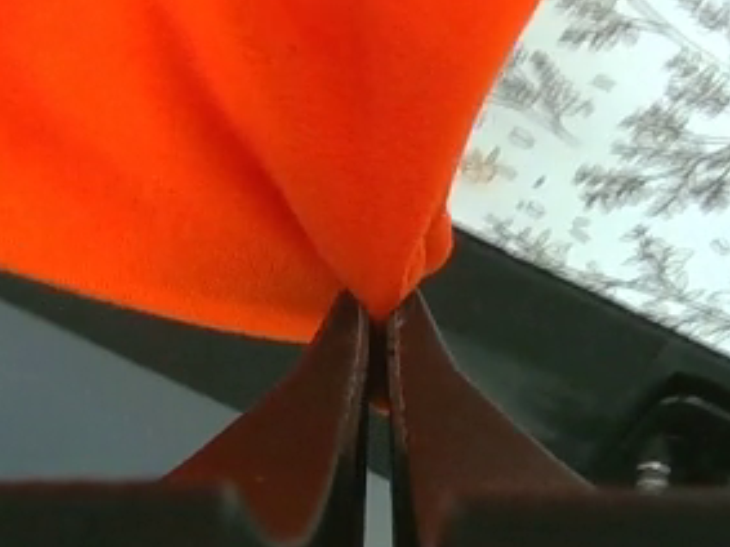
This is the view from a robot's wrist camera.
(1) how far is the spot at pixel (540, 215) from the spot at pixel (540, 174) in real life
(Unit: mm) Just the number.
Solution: 14
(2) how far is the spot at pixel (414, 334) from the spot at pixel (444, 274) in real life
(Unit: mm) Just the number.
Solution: 181
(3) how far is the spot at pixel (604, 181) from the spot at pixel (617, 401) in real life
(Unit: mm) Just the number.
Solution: 84
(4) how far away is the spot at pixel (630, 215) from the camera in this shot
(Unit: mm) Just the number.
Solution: 270
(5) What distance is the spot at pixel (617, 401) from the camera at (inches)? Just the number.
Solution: 12.5
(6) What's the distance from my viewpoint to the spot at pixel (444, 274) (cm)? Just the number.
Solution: 30.3
